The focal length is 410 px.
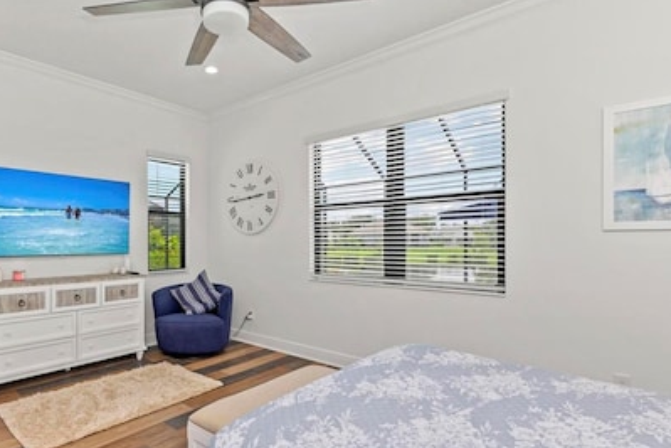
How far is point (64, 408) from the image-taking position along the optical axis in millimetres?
2542

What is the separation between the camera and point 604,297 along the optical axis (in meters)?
2.94

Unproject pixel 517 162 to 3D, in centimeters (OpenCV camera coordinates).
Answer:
(124, -42, 327)

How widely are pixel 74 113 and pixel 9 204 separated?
1.13 metres

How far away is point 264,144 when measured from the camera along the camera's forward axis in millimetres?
4632

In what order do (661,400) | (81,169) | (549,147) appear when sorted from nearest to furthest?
1. (661,400)
2. (549,147)
3. (81,169)

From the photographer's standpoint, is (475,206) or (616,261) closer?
(616,261)

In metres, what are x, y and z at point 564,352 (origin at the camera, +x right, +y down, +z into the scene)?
(1.47, 0.88, 3.04)

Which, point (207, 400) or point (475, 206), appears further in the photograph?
point (475, 206)

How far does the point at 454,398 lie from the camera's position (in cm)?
165

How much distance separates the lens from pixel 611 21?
2998 millimetres

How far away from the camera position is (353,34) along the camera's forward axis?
3482mm

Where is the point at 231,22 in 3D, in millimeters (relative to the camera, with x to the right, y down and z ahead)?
(-514, -948, 1928)

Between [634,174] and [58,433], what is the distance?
3875mm

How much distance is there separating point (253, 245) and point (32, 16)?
293 centimetres

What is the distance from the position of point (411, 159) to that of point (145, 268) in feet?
10.0

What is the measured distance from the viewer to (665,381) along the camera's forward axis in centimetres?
277

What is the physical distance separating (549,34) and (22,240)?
4512 millimetres

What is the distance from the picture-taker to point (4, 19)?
108 inches

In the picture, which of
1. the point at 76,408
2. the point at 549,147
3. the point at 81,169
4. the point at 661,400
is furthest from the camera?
the point at 81,169

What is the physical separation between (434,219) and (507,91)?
1.06 m

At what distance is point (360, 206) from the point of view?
4.02 meters

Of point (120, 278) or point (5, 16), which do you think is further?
point (120, 278)
